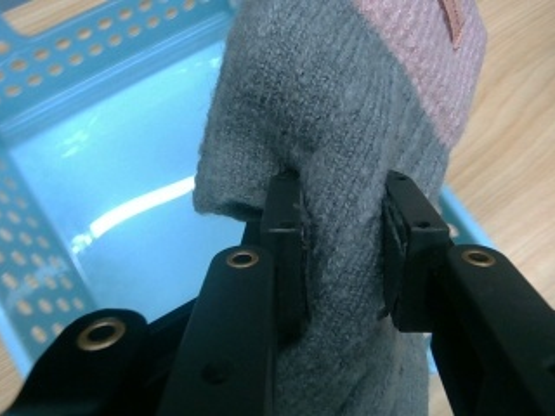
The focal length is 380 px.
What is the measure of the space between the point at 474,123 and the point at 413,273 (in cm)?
26.2

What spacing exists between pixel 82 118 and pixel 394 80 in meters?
0.25

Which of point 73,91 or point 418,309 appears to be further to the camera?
point 73,91

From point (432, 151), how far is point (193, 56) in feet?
0.78

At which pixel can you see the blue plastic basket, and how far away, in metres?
[21,146], 0.280 metres

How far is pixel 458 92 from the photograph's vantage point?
128mm

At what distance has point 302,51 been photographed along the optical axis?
0.11 metres

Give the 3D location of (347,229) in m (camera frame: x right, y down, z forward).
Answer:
(0.017, 0.005, 0.088)

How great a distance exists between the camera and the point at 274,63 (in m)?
0.10

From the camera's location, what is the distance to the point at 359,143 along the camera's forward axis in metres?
0.10

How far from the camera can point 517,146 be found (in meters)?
0.28

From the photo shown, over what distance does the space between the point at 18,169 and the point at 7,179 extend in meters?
0.02

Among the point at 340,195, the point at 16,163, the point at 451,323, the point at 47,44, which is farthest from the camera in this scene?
the point at 16,163

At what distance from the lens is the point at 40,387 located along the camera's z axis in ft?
0.17

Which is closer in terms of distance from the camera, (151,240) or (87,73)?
(151,240)

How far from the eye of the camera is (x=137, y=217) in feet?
0.88

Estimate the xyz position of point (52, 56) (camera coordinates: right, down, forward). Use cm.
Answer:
(-14.8, -10.1, 26.2)

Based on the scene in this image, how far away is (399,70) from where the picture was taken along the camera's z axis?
0.11 m
